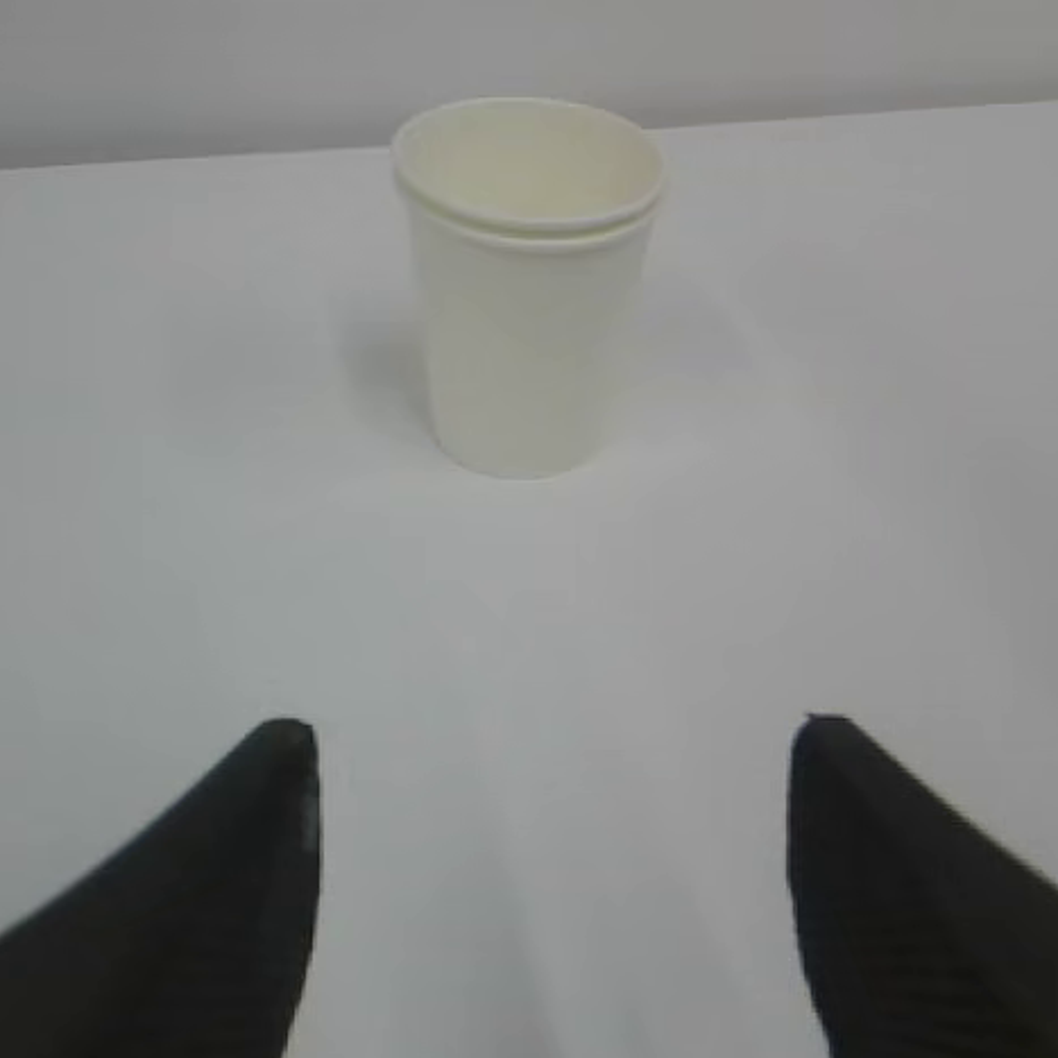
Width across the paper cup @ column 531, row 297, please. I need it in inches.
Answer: 2.2
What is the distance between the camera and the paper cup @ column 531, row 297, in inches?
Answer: 10.9
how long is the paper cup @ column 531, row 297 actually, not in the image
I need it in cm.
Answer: 10.6
